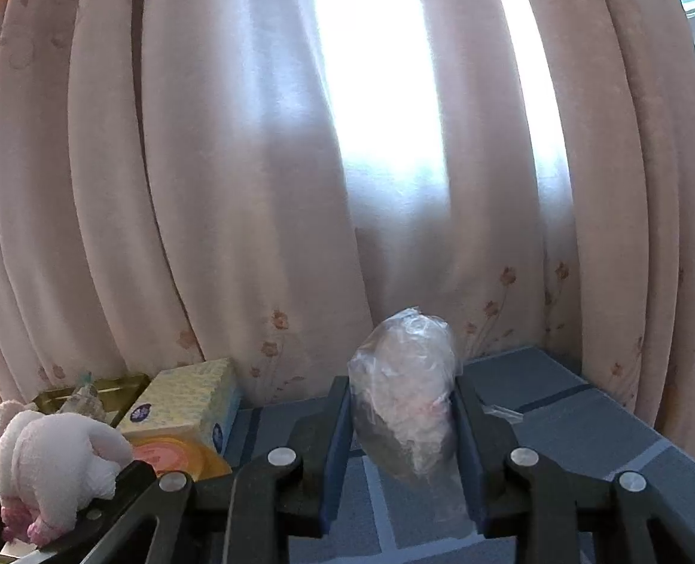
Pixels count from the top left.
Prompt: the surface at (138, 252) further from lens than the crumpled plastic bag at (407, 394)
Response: Yes

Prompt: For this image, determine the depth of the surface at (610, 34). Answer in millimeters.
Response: I'd estimate 180 millimeters.

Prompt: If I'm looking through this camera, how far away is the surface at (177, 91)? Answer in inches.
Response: Estimated at 11.3 inches.

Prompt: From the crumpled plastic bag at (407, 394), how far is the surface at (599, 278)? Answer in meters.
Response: ~0.237 meters

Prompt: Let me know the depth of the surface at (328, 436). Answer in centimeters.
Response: 8.6 centimeters from the camera.

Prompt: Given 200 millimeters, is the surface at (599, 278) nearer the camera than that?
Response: No

